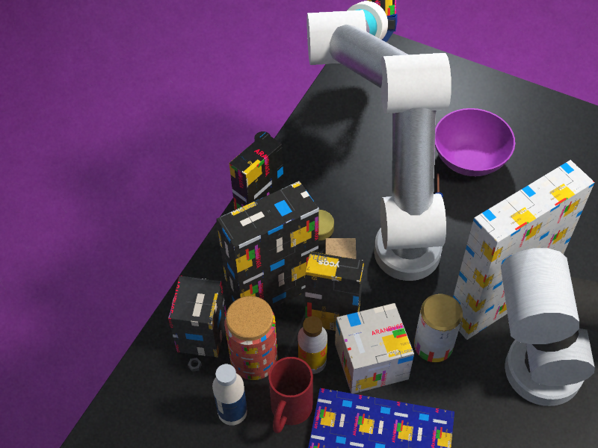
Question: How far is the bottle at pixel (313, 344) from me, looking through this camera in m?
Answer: Roughly 1.42 m.

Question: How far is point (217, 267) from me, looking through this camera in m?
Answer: The camera is 1.62 m from point (217, 267).

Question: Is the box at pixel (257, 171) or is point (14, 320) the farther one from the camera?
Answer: I'd go with point (14, 320).

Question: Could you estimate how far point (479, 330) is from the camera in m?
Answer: The depth is 1.54 m.

